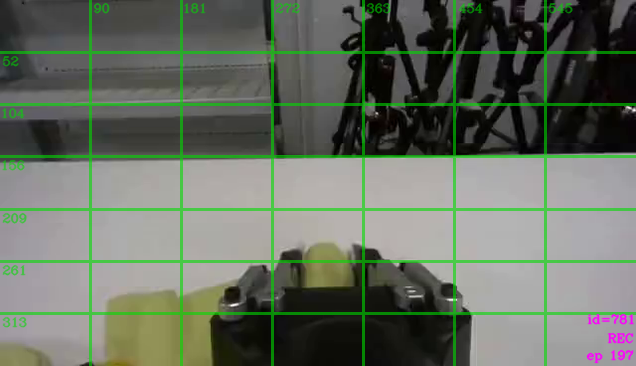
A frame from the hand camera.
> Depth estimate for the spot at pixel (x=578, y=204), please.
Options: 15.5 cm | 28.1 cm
28.1 cm
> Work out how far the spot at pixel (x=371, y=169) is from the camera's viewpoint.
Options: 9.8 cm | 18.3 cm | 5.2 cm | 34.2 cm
34.2 cm
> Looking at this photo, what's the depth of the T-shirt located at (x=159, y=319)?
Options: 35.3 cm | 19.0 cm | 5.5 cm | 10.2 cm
19.0 cm
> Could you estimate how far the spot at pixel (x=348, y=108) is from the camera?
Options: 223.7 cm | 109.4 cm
109.4 cm
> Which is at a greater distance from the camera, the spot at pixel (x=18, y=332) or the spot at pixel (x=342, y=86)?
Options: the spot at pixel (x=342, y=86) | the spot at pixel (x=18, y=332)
the spot at pixel (x=342, y=86)
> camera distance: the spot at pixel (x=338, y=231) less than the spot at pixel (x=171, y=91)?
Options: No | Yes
Yes
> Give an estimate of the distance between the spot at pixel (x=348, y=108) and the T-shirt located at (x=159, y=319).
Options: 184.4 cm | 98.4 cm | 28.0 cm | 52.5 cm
98.4 cm
